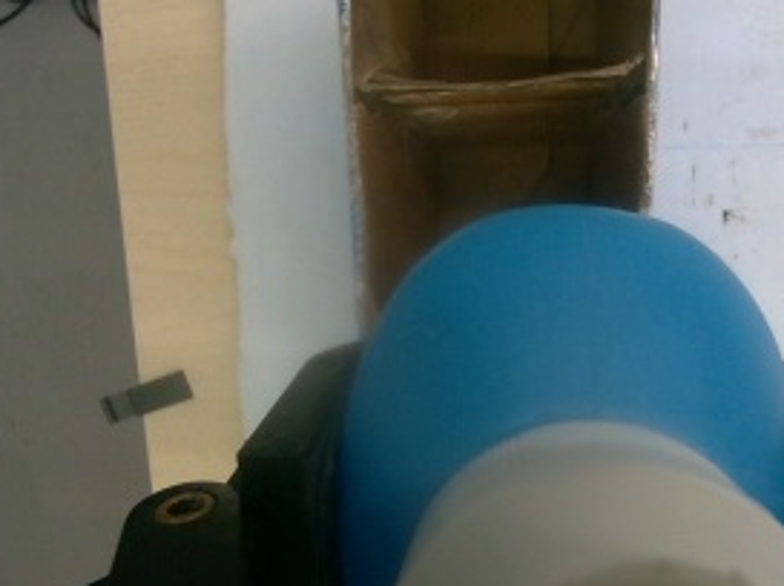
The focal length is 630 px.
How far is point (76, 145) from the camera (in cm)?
105.7
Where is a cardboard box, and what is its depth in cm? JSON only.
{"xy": [509, 116], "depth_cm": 28.1}
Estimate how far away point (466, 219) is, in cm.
37.6
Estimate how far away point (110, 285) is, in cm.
108.4
